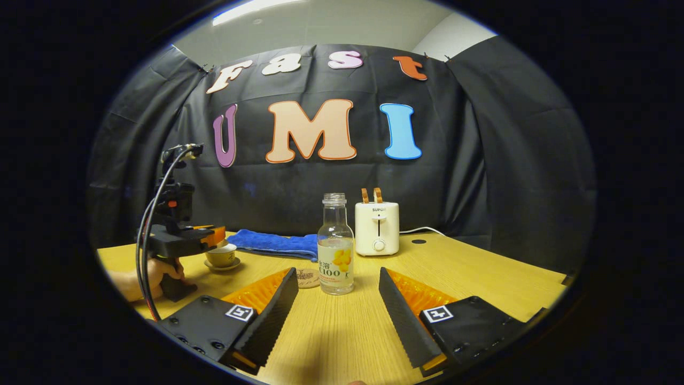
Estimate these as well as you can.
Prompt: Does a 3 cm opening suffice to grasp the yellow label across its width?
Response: nope

